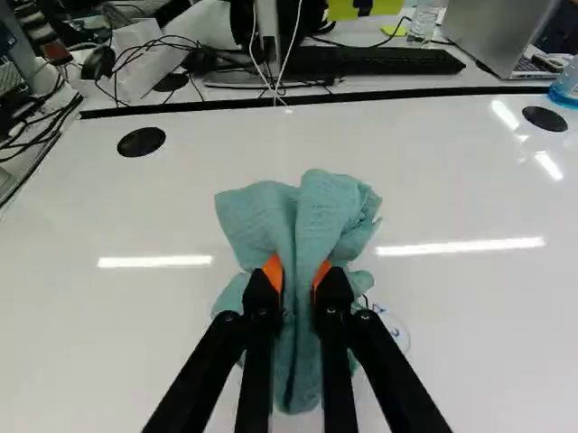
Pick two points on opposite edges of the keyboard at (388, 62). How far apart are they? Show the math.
Physical size ≈ 41.6 cm
Edges: (287, 61), (464, 64)
Size in the image = sqrt((464 - 287)^2 + (64 - 61)^2) = 177 px
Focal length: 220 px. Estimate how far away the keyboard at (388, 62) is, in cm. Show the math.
Distance = focal length * physical size / size in the image = 220 * 41.6 / 177 = 51.7 cm
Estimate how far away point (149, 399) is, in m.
0.202
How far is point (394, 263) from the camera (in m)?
0.274
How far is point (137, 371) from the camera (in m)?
0.214
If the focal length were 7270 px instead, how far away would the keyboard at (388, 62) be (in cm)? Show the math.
Distance = focal length * physical size / size in the image = 7270 * 41.6 / 177 = 1708.7 cm
